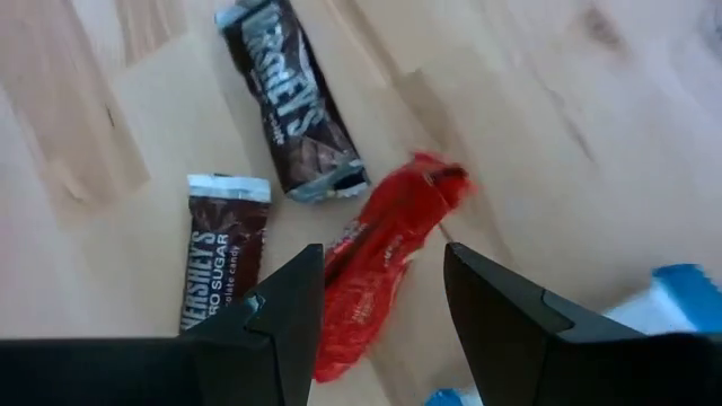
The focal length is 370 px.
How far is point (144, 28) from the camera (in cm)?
15.1
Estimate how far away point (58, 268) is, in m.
0.14
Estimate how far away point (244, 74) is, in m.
0.13
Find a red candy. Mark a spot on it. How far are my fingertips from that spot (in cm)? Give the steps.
Where the fingertips would meet: pixel (396, 264), depth ≈ 10.9 cm
Red candy: pixel (384, 265), depth ≈ 11.1 cm
Forward = object depth − fingertip depth = 11.1 − 10.9 = 0.2 cm
Right of the fingertips ≈ -0.3 cm
Down from the fingertips ≈ 0.1 cm
Straight-line distance = √(forward² + right² + down²) = √(0.2² + (-0.3)² + 0.1²) = 0.4 cm
